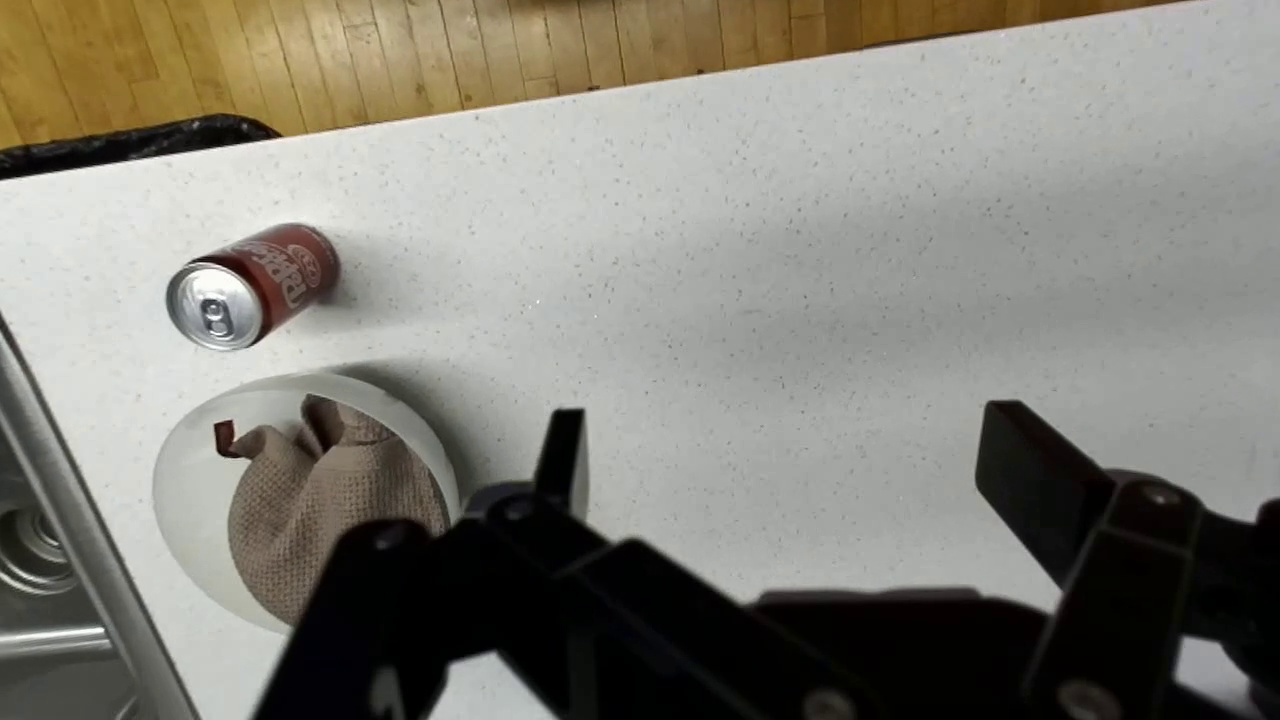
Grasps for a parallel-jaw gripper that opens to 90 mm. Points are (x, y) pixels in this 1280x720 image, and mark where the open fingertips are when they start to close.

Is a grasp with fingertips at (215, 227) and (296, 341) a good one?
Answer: Yes

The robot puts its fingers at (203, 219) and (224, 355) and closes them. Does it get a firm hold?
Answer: Yes

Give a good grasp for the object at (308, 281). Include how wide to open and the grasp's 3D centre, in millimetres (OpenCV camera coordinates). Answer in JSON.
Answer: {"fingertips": [[203, 235], [282, 346]], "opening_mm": 77, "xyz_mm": [-242, -36, 439]}

